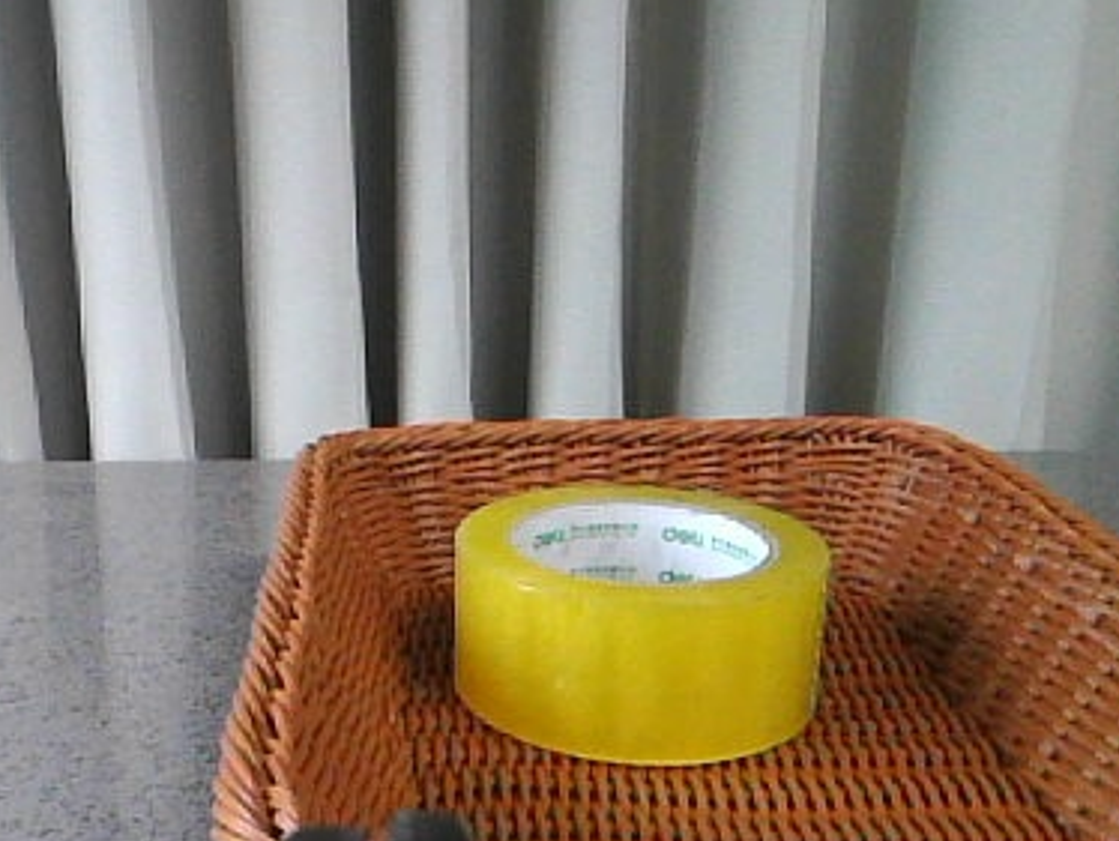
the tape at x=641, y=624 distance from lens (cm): 39.7
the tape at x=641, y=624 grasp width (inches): 4.2
